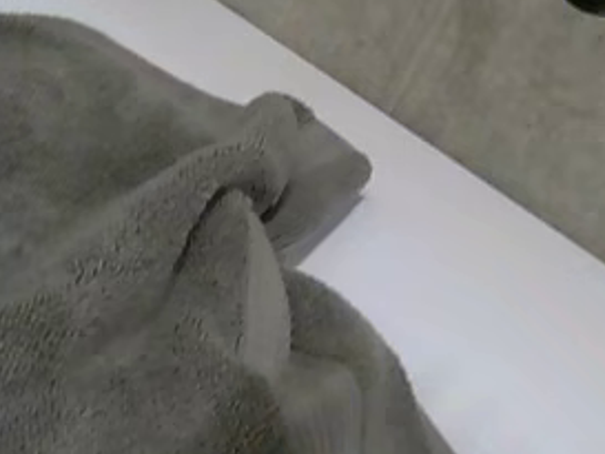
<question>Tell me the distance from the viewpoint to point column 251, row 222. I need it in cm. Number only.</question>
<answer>36.0</answer>
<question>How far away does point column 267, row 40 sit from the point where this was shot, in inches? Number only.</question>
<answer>29.9</answer>
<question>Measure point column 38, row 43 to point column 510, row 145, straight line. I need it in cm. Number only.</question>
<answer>38.6</answer>
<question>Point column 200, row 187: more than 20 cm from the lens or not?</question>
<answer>yep</answer>
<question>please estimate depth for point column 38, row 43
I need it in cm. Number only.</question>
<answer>41.9</answer>
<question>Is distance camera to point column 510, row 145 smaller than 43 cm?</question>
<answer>nope</answer>
